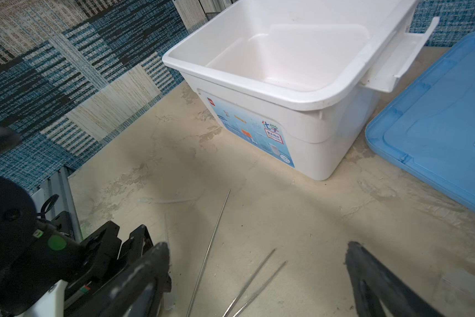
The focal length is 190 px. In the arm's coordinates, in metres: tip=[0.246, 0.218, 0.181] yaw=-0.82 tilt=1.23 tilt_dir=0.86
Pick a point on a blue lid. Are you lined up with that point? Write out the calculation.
Blue lid: at (449, 131)
Where the gripper would land if it went straight down: (299, 297)
Offset right in the picture ≈ 0.242 m
Offset up in the picture ≈ 0.167 m
Picture right, in the arm's axes = (cos(yaw), sin(yaw)) = (cos(-0.82), sin(-0.82)) = (0.682, -0.731)
Picture up, in the arm's axes = (-sin(yaw), cos(yaw)) = (0.731, 0.682)
Move = offset right × picture right + offset up × picture up = 0.242 × (0.682, -0.731) + 0.167 × (0.731, 0.682) = (0.287, -0.063) m
Target = tip + move = (0.246, 0.218) + (0.287, -0.063) = (0.533, 0.155) m
Distance to move = √(0.287² + (-0.063)²) = 0.294 m
Lined up (within 0.02 m)? 0.294 ≥ 0.02, so no
